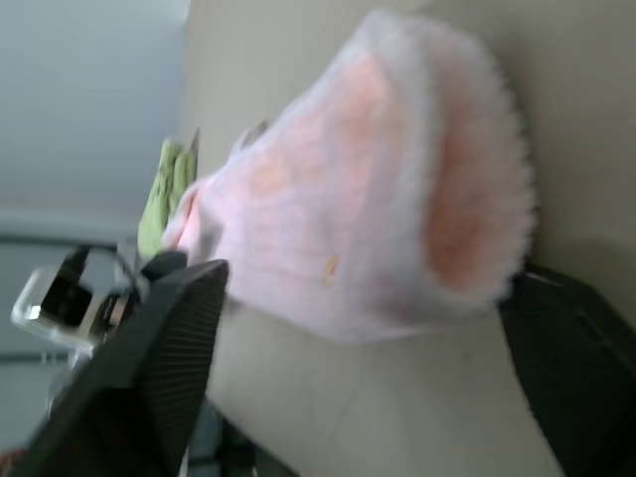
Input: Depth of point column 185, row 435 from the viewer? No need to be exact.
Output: ~0.07m
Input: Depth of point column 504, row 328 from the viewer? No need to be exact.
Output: ~0.08m
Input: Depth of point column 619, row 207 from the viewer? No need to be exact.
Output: ~0.07m
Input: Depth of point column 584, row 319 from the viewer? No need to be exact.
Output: ~0.07m
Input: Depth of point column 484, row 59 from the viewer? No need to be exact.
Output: ~0.09m
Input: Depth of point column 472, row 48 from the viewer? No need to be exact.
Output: ~0.09m
